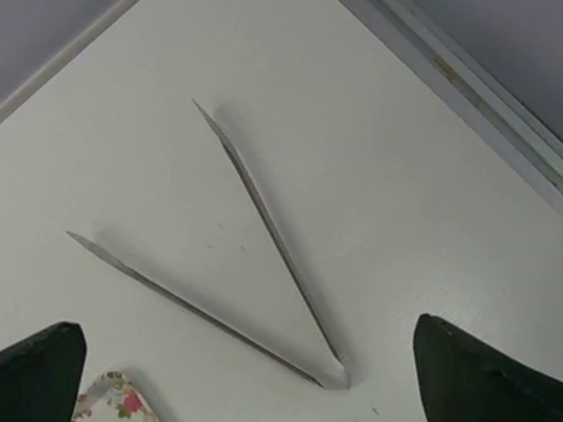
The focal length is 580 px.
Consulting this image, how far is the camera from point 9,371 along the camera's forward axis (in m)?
0.106

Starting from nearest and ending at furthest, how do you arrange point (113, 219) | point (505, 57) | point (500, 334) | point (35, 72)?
point (500, 334), point (505, 57), point (113, 219), point (35, 72)

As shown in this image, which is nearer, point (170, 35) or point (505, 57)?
point (505, 57)

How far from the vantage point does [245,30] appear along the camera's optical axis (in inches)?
21.58

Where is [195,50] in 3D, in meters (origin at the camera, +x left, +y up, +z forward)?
(0.081, 0.150, 0.557)

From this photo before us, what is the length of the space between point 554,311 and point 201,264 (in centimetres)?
27.0

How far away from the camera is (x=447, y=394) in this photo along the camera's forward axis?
0.123m

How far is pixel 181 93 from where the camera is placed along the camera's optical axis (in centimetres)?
54.6

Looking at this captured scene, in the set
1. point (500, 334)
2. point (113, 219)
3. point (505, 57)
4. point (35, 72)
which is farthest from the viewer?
point (35, 72)

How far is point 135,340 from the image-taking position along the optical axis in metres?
0.478

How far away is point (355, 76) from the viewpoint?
49.9 cm

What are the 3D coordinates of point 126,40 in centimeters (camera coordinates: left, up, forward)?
(15.4, 16.9, 58.6)

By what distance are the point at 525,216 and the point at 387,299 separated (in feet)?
0.380

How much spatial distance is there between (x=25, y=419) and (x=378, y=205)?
37.1 cm

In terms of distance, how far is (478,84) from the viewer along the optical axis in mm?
481

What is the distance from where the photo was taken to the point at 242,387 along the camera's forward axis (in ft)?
1.442

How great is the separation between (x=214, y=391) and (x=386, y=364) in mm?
135

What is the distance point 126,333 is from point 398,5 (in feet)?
1.213

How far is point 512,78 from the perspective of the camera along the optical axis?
0.471m

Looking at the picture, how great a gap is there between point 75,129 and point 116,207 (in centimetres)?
10.2

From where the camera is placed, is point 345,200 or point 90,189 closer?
point 345,200

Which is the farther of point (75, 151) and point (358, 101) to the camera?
point (75, 151)

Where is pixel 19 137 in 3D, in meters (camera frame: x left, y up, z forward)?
(0.266, 0.075, 0.588)
